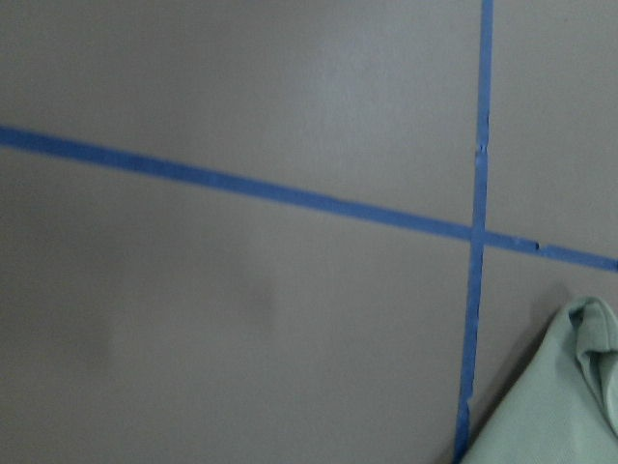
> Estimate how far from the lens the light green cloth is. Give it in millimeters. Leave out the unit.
288
